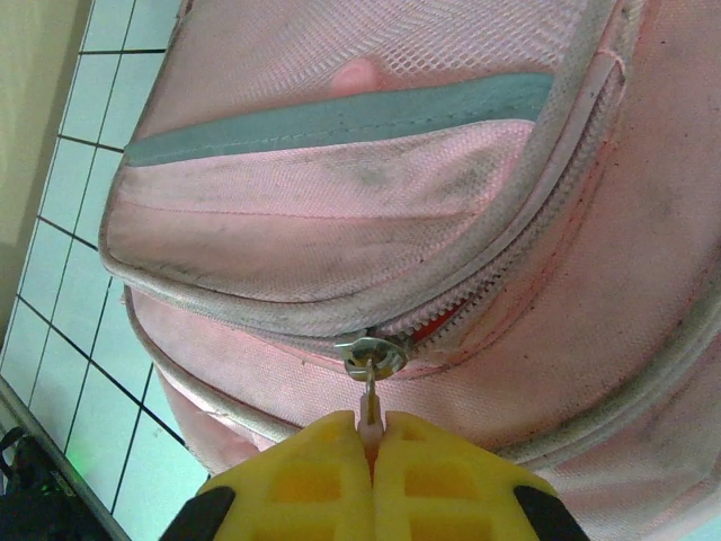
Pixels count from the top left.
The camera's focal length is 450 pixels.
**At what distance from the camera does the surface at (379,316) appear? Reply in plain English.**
The surface at (379,316) is at a depth of 3.3 inches.

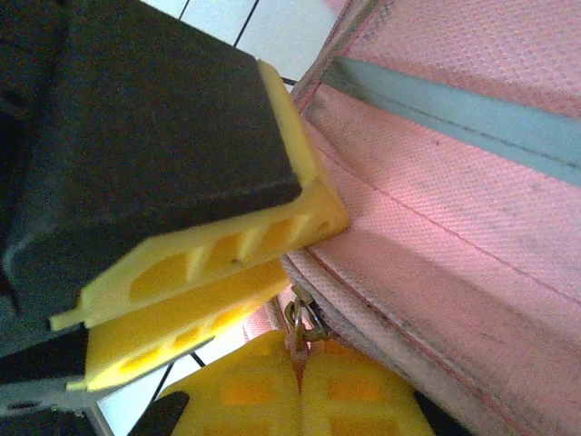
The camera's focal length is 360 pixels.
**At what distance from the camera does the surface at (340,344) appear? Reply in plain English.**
The surface at (340,344) is at a depth of 3.3 inches.

